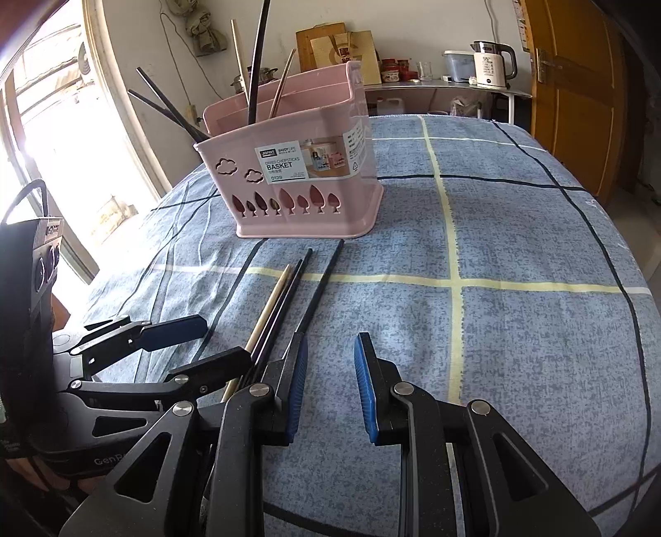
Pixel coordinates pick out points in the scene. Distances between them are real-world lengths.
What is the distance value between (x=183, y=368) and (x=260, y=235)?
0.161m

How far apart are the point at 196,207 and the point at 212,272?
19.0 centimetres

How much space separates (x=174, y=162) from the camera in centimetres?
115.1

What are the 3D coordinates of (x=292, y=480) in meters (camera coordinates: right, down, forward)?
(-0.018, 0.101, 0.096)

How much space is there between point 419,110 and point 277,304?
154.8 centimetres

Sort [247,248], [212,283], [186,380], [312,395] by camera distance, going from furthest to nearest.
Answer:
1. [247,248]
2. [212,283]
3. [312,395]
4. [186,380]

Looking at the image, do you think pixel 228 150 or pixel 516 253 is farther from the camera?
pixel 228 150

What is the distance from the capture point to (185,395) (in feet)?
0.312

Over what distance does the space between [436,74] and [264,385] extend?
1615 mm

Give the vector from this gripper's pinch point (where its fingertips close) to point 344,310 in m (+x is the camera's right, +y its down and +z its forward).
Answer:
(0.009, -0.016, 0.032)

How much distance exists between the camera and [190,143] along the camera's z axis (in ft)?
3.939

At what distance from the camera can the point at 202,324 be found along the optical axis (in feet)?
0.566

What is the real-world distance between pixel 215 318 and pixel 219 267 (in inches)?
2.34

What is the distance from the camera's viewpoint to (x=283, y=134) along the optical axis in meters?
0.158

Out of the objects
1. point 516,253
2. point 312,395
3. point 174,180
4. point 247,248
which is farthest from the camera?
point 174,180

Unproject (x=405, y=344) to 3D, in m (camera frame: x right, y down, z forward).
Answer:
(0.043, 0.038, 0.135)

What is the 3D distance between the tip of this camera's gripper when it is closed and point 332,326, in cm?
2.7

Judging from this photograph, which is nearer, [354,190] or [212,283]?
[354,190]

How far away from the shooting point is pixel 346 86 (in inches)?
6.06

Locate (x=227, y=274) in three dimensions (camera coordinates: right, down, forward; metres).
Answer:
(-0.090, -0.002, 0.214)

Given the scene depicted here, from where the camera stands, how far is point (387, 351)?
0.444ft

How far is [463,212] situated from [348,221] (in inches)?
4.06

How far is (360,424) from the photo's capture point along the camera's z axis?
111mm

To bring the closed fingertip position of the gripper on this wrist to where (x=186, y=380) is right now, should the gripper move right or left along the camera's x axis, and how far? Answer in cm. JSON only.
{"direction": "left", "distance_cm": 6.8}

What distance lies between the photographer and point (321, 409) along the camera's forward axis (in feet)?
0.397

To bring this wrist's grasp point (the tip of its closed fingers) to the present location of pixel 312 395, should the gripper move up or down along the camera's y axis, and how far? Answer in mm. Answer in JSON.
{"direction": "down", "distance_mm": 28}

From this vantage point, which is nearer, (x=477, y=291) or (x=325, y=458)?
(x=325, y=458)
